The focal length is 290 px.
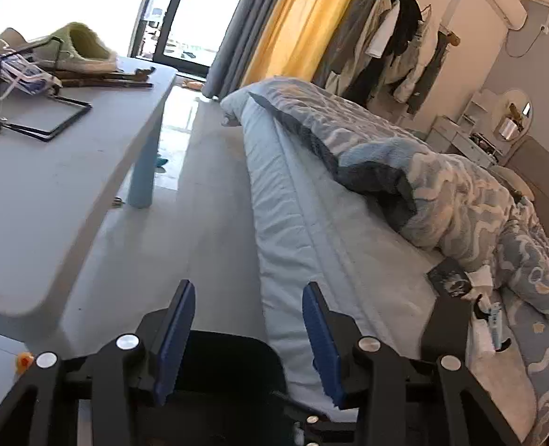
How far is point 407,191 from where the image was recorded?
1.391 feet

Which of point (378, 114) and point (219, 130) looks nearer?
point (219, 130)

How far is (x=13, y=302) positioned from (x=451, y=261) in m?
0.534

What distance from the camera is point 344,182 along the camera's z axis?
531 millimetres

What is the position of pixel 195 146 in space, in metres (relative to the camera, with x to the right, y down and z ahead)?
(-0.371, -0.362, 1.293)

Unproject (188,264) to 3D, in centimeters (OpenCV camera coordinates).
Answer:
(-24.6, 12.1, 80.0)

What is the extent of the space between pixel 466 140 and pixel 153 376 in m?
2.654

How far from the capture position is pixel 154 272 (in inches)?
28.56

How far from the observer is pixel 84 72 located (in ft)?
1.252

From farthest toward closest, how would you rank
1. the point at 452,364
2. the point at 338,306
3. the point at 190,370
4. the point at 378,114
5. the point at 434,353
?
the point at 378,114
the point at 190,370
the point at 338,306
the point at 434,353
the point at 452,364

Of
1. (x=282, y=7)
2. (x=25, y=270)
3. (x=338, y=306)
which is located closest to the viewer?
(x=25, y=270)

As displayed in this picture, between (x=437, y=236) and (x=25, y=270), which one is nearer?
(x=25, y=270)

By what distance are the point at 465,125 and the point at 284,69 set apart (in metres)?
1.831

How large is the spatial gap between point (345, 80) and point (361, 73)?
0.431ft

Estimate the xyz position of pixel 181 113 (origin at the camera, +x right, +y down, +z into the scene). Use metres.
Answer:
(-0.529, -0.631, 1.514)

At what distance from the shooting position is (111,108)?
38.3 centimetres

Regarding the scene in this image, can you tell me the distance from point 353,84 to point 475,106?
1479mm

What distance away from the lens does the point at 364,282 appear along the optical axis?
1.228 ft

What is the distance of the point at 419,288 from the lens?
0.380 meters

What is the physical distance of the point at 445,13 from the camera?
5.225 ft

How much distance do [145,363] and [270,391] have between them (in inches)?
15.27

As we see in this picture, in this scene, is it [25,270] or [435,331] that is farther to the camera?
[25,270]

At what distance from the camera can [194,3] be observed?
163.2 centimetres
